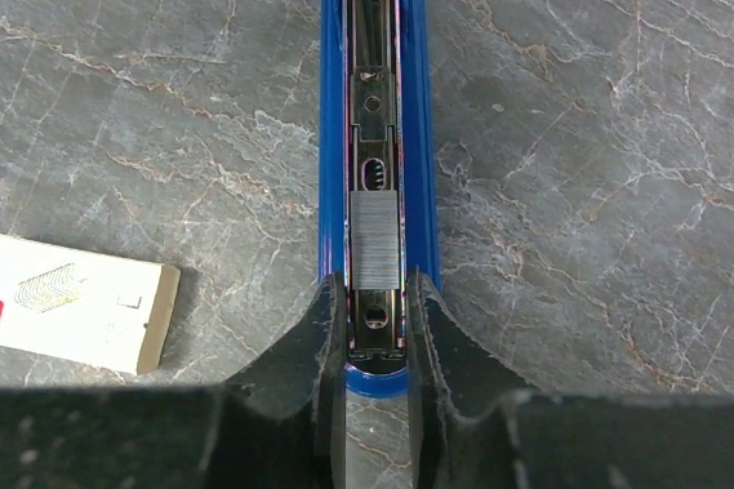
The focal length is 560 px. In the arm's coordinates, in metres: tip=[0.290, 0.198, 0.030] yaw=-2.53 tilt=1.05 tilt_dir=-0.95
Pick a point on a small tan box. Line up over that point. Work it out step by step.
Small tan box: pixel (65, 303)
Spot straight below the gripper: (380, 285)
Gap right in the image ≈ -0.089 m
Gap up in the image ≈ -0.005 m
Image right, in the arm's axes = (cos(yaw), sin(yaw)) = (cos(-2.53), sin(-2.53)) = (-0.819, -0.574)
Image up, in the arm's axes = (-sin(yaw), cos(yaw)) = (0.574, -0.819)
Move = gap right × image right + gap up × image up = -0.089 × (-0.819, -0.574) + (-0.005) × (0.574, -0.819) = (0.070, 0.055) m
Target = tip + move = (0.290, 0.198) + (0.070, 0.055) = (0.360, 0.253) m
Length of the move = √(0.070² + 0.055²) = 0.089 m
Lined up before moving (within 0.02 m)? 0.089 ≥ 0.02, so no
